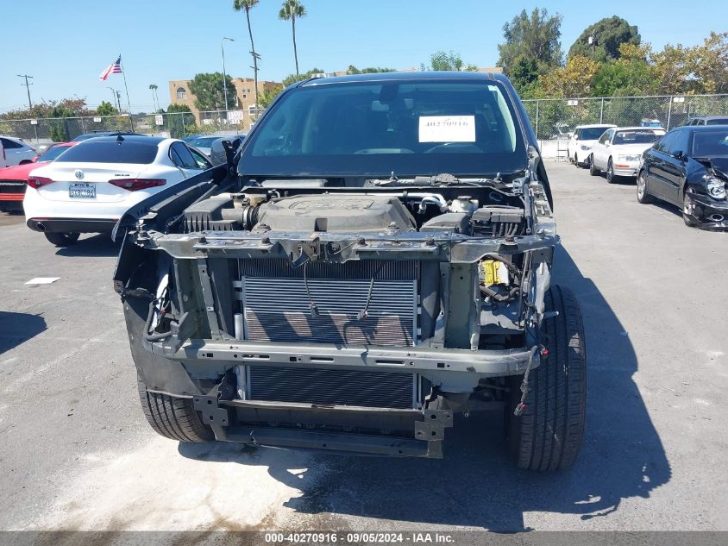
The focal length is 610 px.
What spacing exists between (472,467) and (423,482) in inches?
12.0

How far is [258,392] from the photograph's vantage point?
2.88m

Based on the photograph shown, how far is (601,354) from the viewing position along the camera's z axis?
16.1ft

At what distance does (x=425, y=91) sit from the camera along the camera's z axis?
429cm

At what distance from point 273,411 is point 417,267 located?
1006 millimetres

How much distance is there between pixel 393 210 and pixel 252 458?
1.72 m

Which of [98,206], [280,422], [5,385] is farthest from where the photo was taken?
[98,206]

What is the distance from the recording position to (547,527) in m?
2.94

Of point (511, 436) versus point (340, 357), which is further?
point (511, 436)

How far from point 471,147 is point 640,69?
41.6m

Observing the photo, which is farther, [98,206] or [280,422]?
[98,206]

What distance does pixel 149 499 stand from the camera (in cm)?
323

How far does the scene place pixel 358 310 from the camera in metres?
2.67

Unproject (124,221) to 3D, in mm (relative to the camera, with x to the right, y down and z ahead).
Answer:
(-1169, -253, 2960)

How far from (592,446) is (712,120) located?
17.4 m

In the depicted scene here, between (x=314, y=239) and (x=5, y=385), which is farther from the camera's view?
(x=5, y=385)

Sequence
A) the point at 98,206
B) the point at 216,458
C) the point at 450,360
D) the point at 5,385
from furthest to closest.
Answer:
the point at 98,206
the point at 5,385
the point at 216,458
the point at 450,360

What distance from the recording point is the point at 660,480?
10.8 ft

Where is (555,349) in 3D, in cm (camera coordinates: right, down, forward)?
(94, 38, 298)

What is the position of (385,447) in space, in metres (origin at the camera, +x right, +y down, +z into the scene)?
(0.10, 0.79, 2.75)

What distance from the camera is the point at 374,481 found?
3.33m

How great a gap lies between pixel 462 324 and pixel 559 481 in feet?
4.25

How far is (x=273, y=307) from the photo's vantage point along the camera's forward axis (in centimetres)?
277
